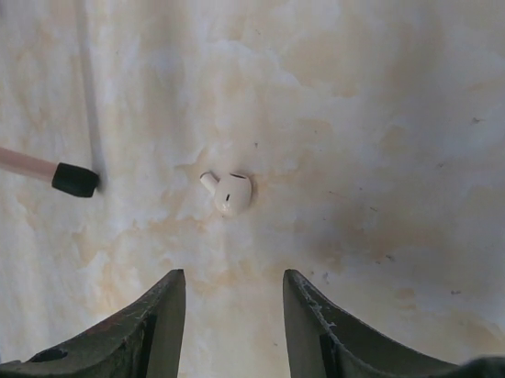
Q1. how far is the pale cream earbud in front of gripper along the direction its pointing
Round it. Write numbers in words.
A1. Four centimetres.

